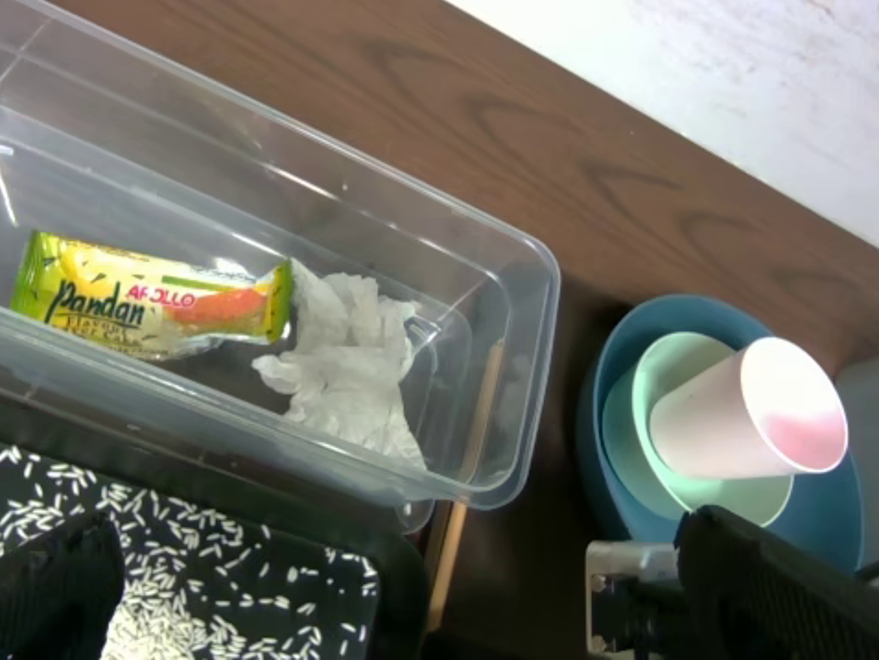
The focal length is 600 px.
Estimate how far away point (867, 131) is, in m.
0.501
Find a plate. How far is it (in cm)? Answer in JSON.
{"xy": [614, 412], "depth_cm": 34.8}
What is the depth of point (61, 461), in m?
0.272
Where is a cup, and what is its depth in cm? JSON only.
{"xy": [734, 421], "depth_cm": 31.4}
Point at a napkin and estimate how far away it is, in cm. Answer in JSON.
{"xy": [347, 367], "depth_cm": 29.1}
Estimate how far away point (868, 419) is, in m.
0.451
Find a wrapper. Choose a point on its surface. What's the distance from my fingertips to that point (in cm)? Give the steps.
Where the fingertips would meet: at (391, 540), depth: about 9.5 cm
Wrapper: at (144, 301), depth: about 30.3 cm
Ahead = object depth - fingertip depth = 30.3 - 9.5 = 20.8 cm
Right of the fingertips: about -12.7 cm
Down from the fingertips: about -4.8 cm
Total distance = sqrt(ahead^2 + right^2 + down^2) = sqrt(20.8^2 + (-12.7)^2 + (-4.8)^2) = 24.8 cm
